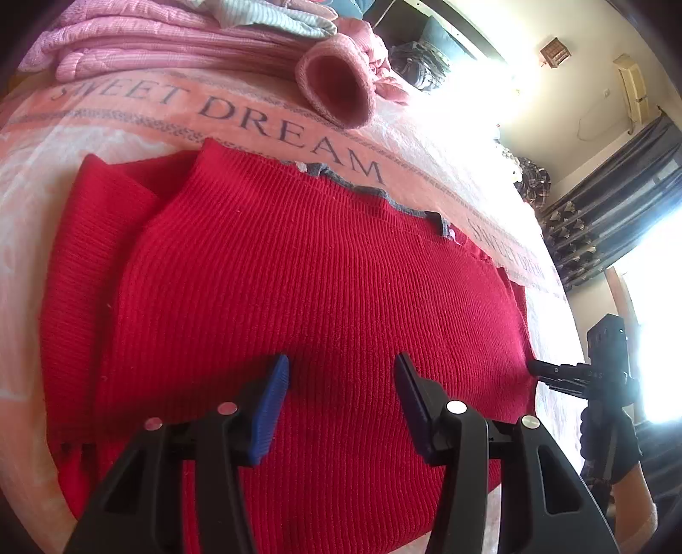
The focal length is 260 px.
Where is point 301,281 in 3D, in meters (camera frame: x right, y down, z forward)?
(-0.021, -0.005, 0.141)

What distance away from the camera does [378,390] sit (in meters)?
0.136

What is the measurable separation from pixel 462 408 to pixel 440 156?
1.670 feet

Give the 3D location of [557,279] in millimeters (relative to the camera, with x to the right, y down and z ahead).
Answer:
(770, -36, 691)

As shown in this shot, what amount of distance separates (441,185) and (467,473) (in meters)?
0.392

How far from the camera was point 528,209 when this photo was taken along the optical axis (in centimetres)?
147.7

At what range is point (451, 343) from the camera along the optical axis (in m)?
0.182

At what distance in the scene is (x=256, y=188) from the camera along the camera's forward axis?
6.46 inches

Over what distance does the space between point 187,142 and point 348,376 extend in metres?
0.199

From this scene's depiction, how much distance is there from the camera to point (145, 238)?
100 mm

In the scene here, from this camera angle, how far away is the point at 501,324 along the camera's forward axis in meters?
0.242

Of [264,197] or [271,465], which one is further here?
[264,197]

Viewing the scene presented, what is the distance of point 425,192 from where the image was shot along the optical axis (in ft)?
1.005

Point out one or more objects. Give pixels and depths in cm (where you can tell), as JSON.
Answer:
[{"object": "pink bedspread", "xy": [127, 106]}, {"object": "red knit sweater", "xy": [320, 277], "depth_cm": 14.9}, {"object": "pink cuff", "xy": [336, 85], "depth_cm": 23.4}]

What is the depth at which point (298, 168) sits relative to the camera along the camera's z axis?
191 millimetres

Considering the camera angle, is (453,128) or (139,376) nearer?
(139,376)

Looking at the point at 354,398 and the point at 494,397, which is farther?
the point at 494,397

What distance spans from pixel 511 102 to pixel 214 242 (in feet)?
7.221
